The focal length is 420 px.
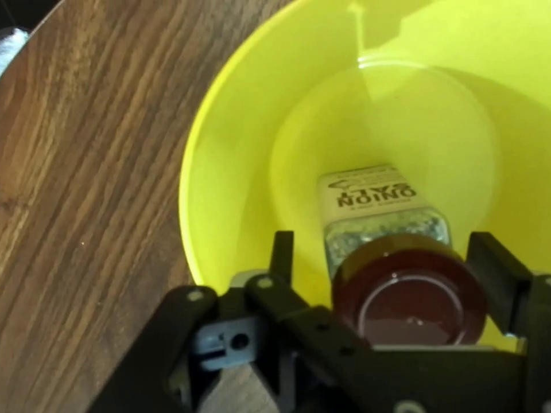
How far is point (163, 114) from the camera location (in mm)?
215

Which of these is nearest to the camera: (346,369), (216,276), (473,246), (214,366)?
(346,369)

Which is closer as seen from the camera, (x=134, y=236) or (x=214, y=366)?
(x=214, y=366)

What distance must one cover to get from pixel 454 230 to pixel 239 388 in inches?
6.47

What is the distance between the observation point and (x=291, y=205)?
0.220 m

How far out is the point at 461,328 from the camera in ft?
0.392

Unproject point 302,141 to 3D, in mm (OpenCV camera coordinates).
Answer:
(14, -33, 210)

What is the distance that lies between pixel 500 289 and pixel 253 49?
0.367 feet

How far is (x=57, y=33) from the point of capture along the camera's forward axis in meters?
0.207

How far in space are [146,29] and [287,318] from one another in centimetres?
16.5

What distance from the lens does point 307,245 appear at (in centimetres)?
22.7

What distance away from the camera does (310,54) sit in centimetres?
16.8

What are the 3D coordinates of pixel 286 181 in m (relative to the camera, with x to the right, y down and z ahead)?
(0.006, -0.013, 0.216)

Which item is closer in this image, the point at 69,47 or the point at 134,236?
the point at 69,47

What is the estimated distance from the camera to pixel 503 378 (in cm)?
8.4

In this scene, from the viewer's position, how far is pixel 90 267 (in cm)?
24.5

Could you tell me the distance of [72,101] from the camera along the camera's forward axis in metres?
0.216

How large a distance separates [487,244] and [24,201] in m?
0.227

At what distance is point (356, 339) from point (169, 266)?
171 millimetres

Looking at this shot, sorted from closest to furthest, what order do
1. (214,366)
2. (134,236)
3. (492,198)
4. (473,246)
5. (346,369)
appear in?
(346,369) → (214,366) → (473,246) → (492,198) → (134,236)

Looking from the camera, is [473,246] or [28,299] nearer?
[473,246]

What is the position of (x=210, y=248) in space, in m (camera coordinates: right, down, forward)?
(-0.026, 0.017, 0.173)
